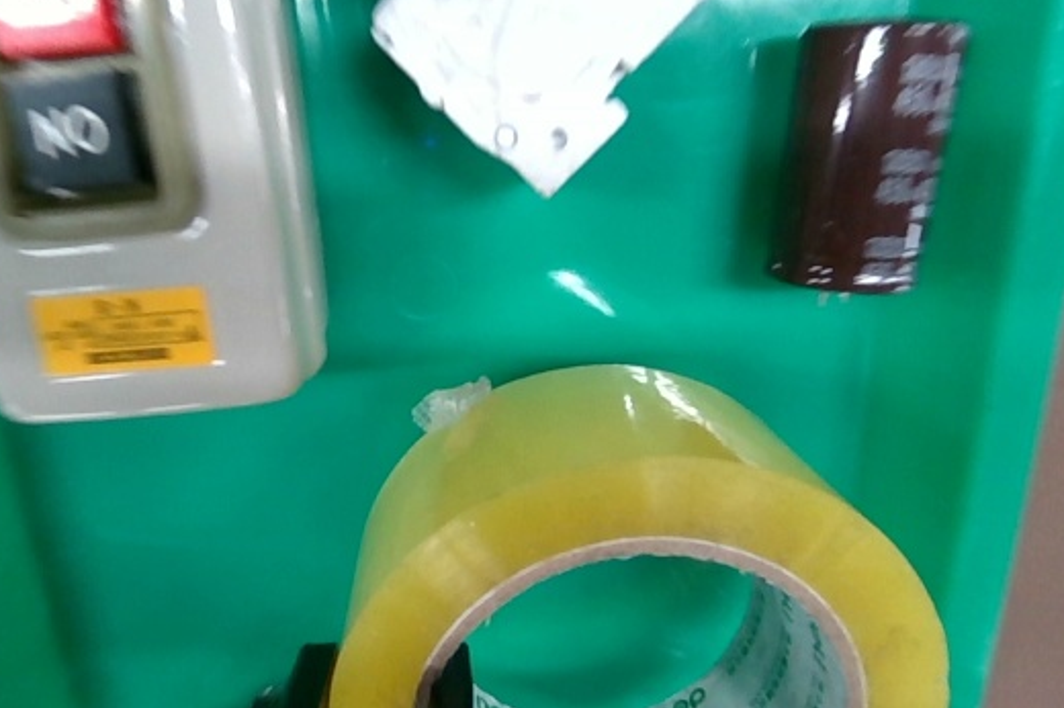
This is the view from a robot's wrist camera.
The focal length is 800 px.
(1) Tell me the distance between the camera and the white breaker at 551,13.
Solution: The white breaker at 551,13 sits about 5.3 inches away.
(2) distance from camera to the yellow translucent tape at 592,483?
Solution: Around 4.9 inches.
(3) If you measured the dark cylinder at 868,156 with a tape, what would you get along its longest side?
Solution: Maybe 2.0 inches.
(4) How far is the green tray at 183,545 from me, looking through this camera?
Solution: The camera is 8.1 inches from the green tray at 183,545.
